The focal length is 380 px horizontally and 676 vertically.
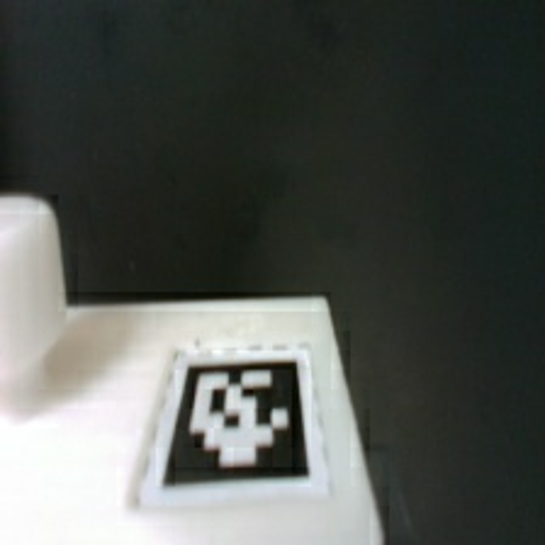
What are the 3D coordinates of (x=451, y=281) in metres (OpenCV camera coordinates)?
(0.064, 0.003, 0.141)

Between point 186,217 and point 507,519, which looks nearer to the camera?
point 186,217

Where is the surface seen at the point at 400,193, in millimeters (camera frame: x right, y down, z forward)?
(43, -15, 134)

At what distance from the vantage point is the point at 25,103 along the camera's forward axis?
12.2cm

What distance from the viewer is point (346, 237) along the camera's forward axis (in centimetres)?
13.6

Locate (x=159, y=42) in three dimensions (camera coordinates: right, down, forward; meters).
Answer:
(-0.036, -0.040, 0.120)

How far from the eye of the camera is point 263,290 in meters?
0.138

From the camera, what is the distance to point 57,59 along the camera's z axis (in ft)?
0.392

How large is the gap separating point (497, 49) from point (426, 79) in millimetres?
23

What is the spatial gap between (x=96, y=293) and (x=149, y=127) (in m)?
0.039

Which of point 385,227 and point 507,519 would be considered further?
point 507,519

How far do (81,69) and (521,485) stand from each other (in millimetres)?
190

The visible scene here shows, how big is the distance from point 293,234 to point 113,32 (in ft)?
0.222

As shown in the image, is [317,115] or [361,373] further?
[361,373]

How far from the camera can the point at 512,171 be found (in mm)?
134

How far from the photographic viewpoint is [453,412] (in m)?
0.153

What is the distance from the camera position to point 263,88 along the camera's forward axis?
12.4cm

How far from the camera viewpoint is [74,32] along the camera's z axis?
11.8cm

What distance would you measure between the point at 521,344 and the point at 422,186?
0.056m

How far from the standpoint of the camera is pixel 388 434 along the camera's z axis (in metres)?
0.153

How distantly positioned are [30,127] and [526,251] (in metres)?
0.172
